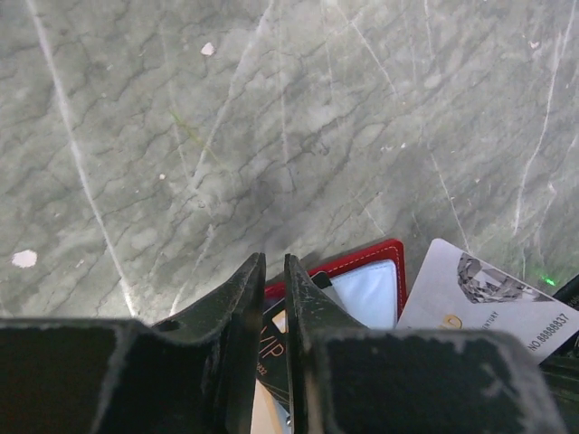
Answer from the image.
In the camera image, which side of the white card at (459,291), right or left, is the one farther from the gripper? right
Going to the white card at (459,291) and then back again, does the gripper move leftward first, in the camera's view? no
